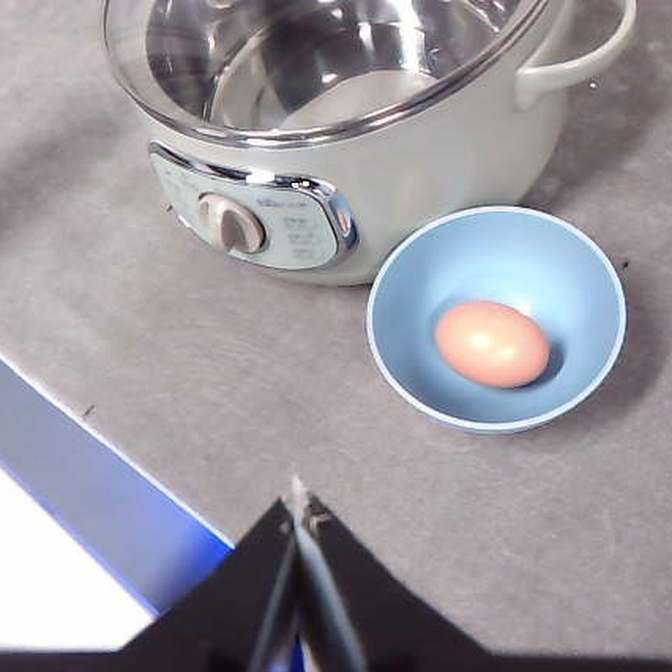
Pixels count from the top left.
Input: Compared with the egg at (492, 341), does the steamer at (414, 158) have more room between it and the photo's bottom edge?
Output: yes
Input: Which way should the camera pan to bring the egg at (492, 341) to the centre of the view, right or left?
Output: right
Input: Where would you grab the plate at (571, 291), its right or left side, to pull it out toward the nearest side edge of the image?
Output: right
